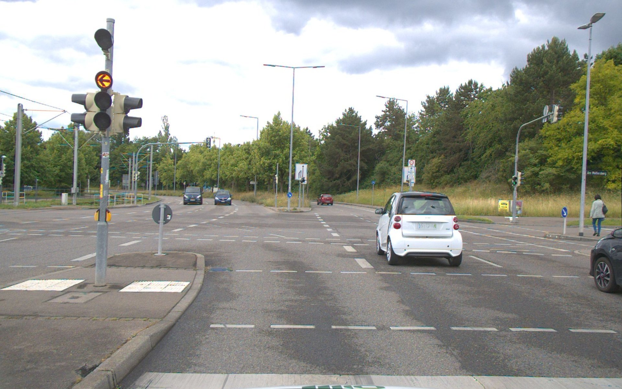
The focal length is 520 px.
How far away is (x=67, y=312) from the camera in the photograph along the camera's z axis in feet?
20.9

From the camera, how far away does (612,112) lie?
45344mm

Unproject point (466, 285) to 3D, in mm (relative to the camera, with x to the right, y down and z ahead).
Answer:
(2576, 1541, 8974)

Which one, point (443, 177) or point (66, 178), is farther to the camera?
point (66, 178)

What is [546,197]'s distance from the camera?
4761 cm

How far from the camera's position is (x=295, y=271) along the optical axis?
10.1m

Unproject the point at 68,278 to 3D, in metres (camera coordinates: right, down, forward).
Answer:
(-4.12, 1.38, 8.68)

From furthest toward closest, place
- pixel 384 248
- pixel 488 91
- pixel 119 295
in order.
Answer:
pixel 488 91 → pixel 384 248 → pixel 119 295

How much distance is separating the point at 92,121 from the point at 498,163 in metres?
61.9

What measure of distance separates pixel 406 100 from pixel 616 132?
66.1 feet

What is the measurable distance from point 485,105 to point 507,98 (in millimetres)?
3197

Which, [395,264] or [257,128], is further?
[257,128]

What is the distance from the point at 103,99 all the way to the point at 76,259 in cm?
486

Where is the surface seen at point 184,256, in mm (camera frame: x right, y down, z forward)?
(-2723, 1297, 10845)

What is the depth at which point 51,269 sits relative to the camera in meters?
9.83

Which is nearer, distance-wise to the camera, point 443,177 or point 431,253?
point 431,253

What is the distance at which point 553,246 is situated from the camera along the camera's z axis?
16.2 metres

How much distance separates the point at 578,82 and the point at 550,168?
29.0 feet

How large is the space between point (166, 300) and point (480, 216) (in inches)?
1218

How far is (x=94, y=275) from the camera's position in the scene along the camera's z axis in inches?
357

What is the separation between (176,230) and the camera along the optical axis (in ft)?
66.7

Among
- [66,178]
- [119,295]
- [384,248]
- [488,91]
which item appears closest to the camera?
[119,295]

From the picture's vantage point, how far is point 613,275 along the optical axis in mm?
8549
